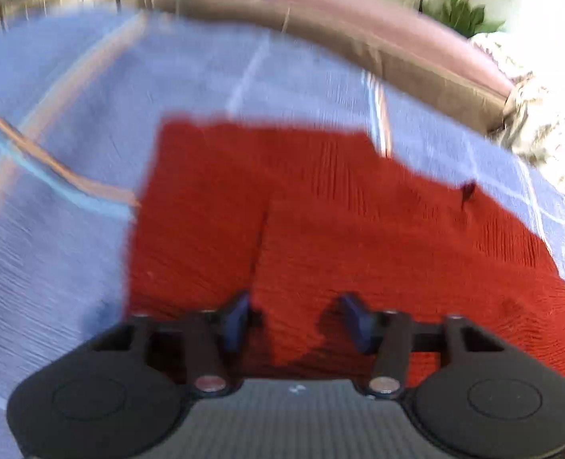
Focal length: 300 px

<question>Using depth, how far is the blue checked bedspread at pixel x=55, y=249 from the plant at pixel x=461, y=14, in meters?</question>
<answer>2.162</answer>
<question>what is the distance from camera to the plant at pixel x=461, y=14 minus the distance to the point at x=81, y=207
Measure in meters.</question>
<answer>1.060</answer>
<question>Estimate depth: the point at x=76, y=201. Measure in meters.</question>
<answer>0.165</answer>
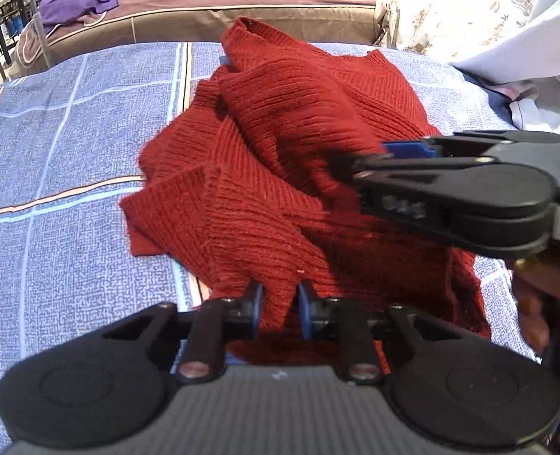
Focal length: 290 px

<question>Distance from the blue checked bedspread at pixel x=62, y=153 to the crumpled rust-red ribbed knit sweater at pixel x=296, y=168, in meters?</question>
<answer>0.252</answer>
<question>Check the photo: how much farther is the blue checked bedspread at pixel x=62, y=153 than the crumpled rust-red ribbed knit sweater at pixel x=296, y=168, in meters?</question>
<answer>0.037</answer>
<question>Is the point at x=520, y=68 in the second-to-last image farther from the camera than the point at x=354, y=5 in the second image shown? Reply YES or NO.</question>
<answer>YES.</answer>
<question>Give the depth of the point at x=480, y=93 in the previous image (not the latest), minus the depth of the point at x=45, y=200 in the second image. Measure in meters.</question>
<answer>0.460</answer>
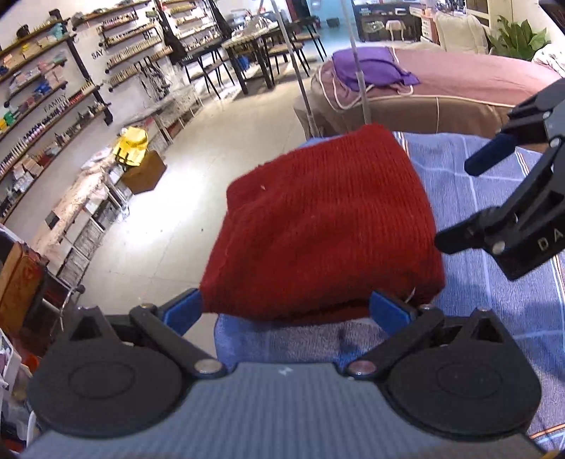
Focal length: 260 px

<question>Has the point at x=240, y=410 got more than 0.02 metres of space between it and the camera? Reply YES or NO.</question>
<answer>YES.</answer>
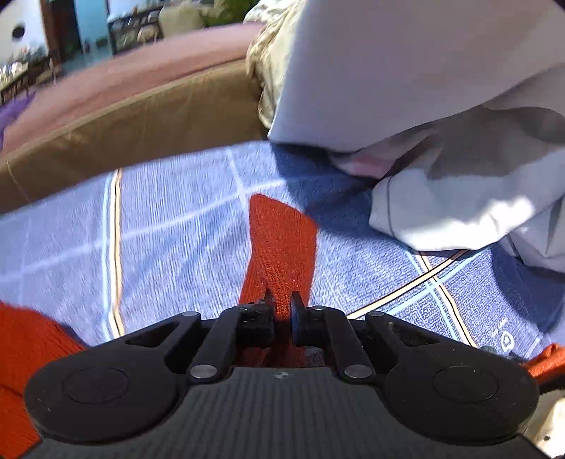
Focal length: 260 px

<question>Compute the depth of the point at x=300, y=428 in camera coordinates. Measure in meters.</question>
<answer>0.039</answer>
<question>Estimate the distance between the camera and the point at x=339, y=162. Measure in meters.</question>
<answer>0.281</answer>
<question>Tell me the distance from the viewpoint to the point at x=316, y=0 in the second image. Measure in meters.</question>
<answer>0.660</answer>
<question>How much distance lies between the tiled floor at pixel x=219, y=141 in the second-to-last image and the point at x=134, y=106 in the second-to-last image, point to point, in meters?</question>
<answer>1.109</answer>
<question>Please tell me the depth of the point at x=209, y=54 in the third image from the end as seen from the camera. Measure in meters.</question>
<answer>0.346</answer>
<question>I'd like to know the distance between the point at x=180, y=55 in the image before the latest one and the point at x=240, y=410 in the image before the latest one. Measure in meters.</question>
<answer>3.621</answer>
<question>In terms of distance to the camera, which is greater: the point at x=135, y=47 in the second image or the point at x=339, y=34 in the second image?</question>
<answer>point at x=339, y=34 in the second image</answer>
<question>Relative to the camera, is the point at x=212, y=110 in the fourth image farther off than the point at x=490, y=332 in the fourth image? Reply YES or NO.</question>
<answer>YES.</answer>
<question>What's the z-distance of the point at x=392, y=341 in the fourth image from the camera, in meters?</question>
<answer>0.067</answer>
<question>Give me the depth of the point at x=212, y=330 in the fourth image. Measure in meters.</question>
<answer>0.077</answer>
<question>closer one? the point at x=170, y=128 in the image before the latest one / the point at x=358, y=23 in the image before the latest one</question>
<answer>point at x=170, y=128 in the image before the latest one</answer>
